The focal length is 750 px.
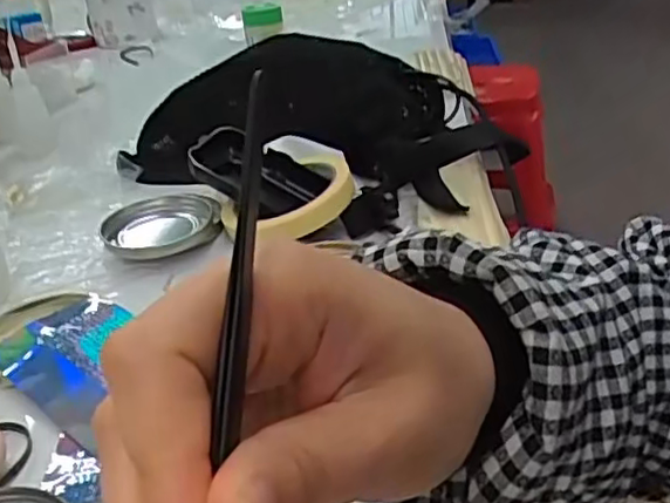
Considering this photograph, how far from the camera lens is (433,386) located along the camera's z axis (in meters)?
0.173

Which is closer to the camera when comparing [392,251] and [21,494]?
[392,251]

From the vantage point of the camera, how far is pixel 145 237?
1.855ft

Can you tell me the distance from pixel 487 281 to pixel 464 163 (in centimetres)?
38.0

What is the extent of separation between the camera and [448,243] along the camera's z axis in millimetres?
233

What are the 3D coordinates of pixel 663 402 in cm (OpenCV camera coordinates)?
(13.4, 6.1, 30.5)

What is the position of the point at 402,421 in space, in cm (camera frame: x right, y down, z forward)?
(1.5, 3.7, 16.5)

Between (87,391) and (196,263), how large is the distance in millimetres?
166

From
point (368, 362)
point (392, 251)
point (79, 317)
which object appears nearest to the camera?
point (368, 362)

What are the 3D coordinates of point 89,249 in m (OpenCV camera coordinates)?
(-0.176, -0.002, 0.538)

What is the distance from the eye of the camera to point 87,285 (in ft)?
1.601

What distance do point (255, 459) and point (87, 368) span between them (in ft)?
0.946

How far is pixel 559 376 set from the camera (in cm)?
21.3

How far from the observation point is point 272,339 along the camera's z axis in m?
0.155

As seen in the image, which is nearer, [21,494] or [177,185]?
[21,494]

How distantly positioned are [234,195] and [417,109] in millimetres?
202

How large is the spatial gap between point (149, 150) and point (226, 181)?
18.5 centimetres

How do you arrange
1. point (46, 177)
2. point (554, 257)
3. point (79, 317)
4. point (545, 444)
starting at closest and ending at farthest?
point (545, 444) → point (554, 257) → point (79, 317) → point (46, 177)

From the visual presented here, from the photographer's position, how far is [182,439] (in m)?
0.133

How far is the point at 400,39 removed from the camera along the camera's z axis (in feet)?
4.248

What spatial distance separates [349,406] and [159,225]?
42.2 cm

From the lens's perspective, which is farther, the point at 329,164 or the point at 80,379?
the point at 329,164

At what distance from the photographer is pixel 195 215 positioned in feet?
1.848
